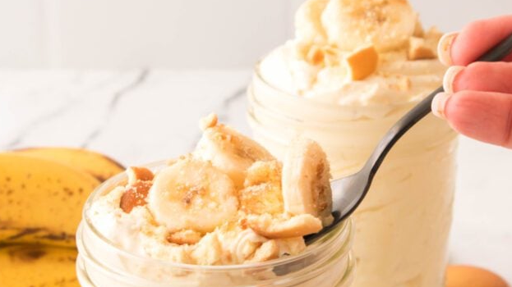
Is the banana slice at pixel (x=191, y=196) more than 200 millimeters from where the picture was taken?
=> yep
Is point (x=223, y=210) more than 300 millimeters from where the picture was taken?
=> yep
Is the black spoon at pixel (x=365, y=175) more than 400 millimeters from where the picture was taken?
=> yep
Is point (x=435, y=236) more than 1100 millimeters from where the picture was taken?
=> nope
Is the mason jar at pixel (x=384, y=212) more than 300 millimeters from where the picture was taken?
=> yep
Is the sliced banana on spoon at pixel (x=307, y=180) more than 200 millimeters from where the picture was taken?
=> yep
